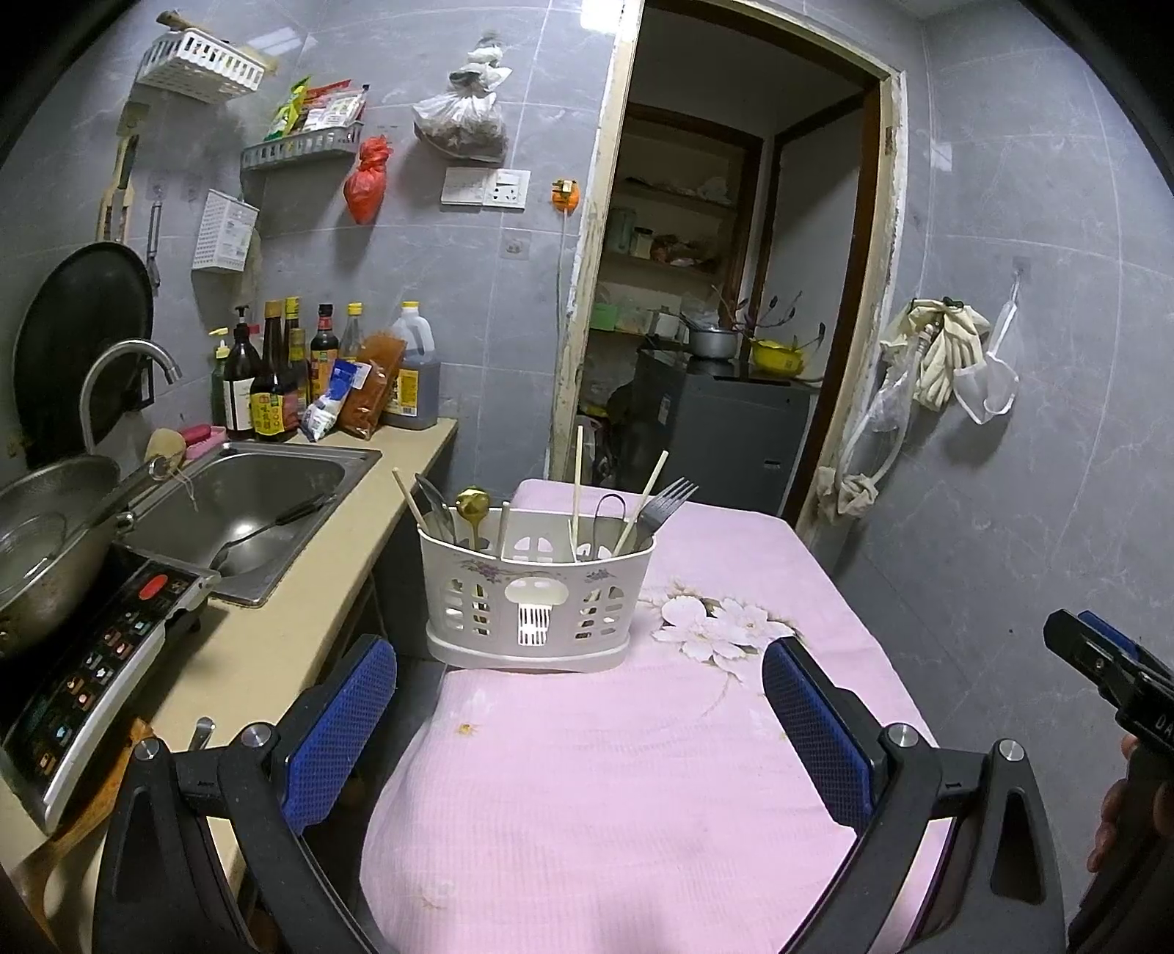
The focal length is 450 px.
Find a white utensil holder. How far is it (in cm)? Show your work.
Pixel: (536, 607)
Edges: (425, 586), (639, 593)
Size in the image = sqrt((639 - 425)^2 + (593 - 586)^2) = 214 px
Actual size: about 17.4 cm
Distance = focal length * actual size / size in the image = 450 * 17.4 / 214 = 36.6 cm
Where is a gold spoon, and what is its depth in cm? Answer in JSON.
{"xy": [470, 501], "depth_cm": 36.8}
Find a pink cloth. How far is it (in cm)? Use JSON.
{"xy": [642, 806], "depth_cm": 26.9}
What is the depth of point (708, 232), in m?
1.88
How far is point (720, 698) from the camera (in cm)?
37.2
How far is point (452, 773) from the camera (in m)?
0.27
